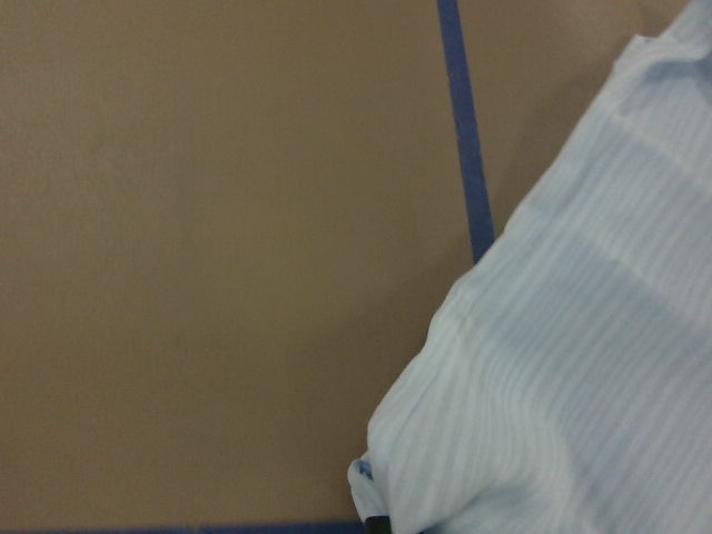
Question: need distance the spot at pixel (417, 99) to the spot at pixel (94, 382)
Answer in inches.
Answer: 8.0 inches

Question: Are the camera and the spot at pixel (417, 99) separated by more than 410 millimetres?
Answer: nope

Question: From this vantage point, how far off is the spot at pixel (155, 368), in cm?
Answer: 23.8 centimetres

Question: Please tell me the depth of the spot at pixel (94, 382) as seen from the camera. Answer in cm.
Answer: 24.1 centimetres

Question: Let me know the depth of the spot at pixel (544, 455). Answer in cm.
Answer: 19.4 centimetres

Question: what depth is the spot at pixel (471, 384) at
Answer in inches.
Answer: 7.8 inches

